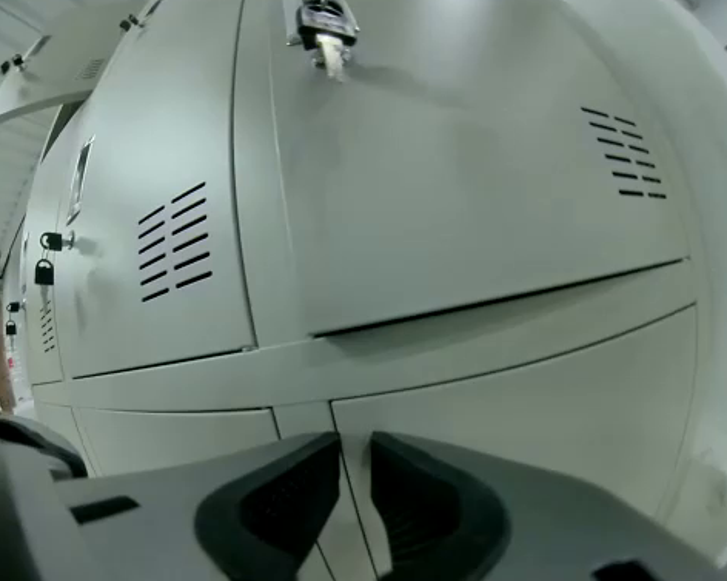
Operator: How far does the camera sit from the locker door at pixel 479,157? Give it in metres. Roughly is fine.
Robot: roughly 0.09 m
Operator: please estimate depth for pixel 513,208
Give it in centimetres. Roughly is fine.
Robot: roughly 9 cm
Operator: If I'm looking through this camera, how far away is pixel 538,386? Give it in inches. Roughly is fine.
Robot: roughly 4 in
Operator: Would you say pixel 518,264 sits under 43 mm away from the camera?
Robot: no
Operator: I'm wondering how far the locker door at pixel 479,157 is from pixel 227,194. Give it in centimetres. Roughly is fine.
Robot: roughly 13 cm
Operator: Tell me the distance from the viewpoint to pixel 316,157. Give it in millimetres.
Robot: roughly 97 mm
